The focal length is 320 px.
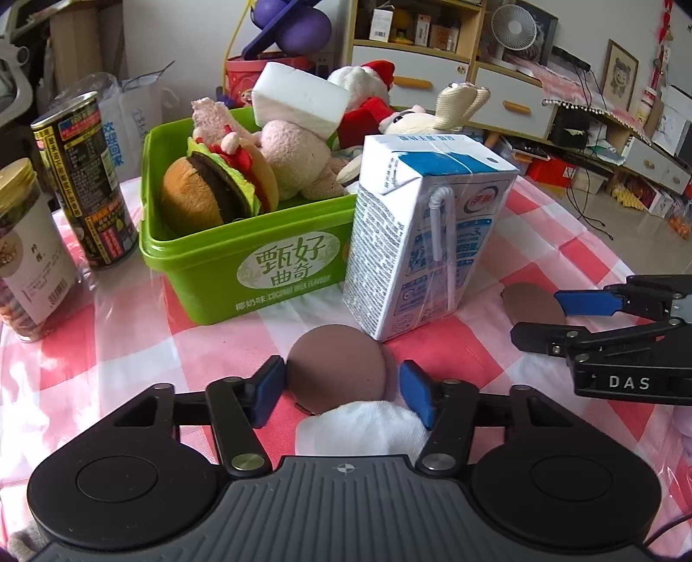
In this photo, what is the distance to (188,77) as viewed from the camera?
867 mm

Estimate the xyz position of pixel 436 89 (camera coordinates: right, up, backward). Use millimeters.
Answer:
(273, 610, -806)

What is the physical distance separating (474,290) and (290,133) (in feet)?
0.58

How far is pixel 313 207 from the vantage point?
150mm

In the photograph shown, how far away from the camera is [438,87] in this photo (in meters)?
0.80

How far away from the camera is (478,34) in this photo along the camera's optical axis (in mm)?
665

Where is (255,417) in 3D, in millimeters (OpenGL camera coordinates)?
(-30, -42, -99)

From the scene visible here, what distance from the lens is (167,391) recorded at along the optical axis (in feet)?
0.28

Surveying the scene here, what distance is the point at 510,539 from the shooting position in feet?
0.12

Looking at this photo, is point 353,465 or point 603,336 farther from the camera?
point 603,336

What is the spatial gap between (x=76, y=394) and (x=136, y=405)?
0.11 metres

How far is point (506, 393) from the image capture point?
0.528 ft

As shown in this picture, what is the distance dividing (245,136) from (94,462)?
232 millimetres

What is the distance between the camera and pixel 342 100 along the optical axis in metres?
0.20

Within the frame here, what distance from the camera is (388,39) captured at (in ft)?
2.28

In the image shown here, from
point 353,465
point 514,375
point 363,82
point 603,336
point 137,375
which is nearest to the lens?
point 353,465

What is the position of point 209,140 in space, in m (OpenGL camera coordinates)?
(-0.089, 0.100, -0.183)

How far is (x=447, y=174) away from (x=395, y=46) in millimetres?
874

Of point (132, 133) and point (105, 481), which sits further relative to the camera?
point (132, 133)

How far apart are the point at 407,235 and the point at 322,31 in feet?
2.98

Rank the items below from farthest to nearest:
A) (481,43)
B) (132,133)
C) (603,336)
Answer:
(481,43) > (132,133) > (603,336)

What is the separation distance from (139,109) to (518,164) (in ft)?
4.33
